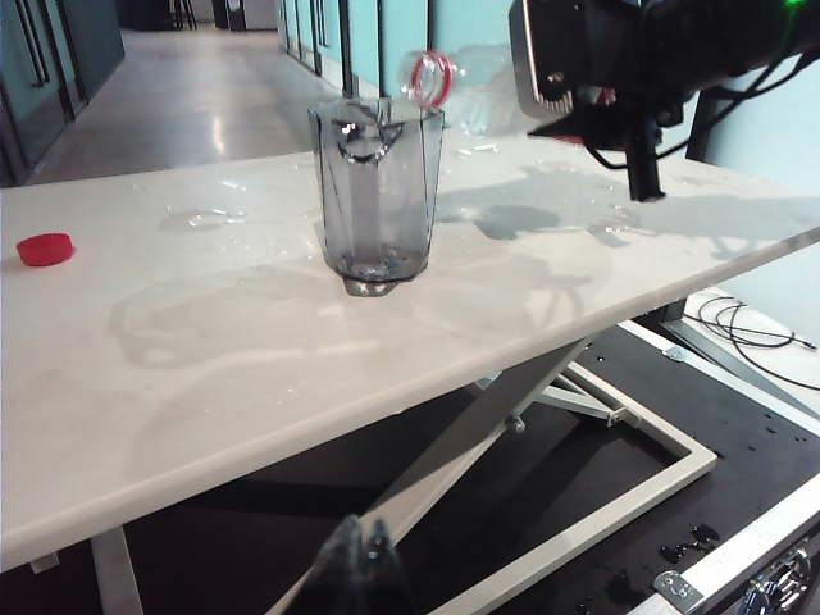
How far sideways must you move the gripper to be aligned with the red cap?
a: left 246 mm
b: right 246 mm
a: left 246 mm

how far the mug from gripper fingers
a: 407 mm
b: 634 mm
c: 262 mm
c: 262 mm

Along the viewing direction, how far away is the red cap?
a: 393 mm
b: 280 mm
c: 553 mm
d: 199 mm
a: 393 mm

